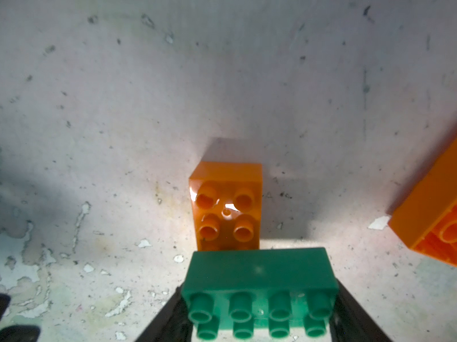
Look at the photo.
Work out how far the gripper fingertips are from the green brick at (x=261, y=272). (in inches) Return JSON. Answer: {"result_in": 0.8}
